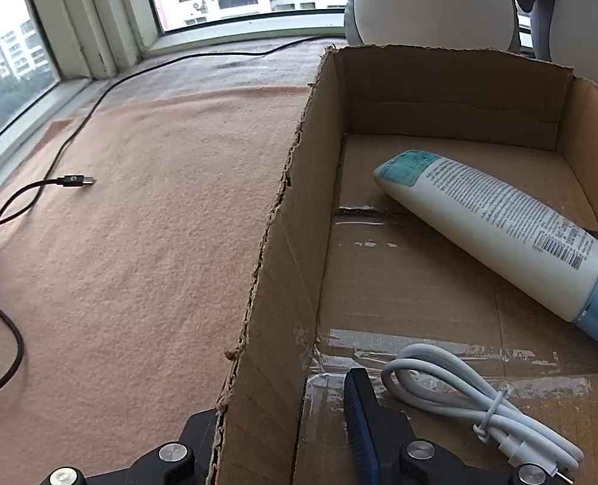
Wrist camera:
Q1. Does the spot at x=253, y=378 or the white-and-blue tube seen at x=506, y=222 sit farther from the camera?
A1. My answer is the white-and-blue tube seen at x=506, y=222.

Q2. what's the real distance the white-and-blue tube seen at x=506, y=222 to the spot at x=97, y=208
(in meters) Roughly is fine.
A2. Close to 0.24 m.

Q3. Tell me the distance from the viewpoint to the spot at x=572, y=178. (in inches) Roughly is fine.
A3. The camera is 7 in from the spot at x=572, y=178.

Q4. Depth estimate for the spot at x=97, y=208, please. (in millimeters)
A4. The spot at x=97, y=208 sits about 228 mm away.

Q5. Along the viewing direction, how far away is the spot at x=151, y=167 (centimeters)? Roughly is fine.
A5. Roughly 25 cm.

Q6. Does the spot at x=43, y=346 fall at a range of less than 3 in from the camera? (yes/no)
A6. No

